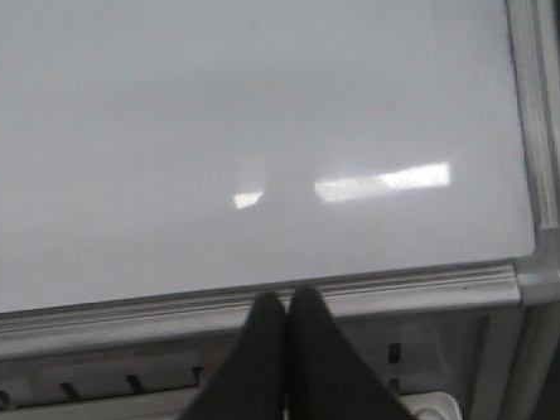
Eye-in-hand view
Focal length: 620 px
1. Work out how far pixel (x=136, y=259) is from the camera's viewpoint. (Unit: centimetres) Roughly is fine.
26cm.
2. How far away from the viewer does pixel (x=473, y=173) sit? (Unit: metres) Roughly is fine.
0.25m.
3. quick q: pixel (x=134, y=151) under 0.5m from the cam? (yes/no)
Yes.
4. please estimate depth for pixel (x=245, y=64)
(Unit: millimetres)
256mm.
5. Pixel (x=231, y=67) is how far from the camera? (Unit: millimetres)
256mm.
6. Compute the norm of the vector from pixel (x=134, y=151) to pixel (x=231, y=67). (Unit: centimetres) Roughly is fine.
5cm.
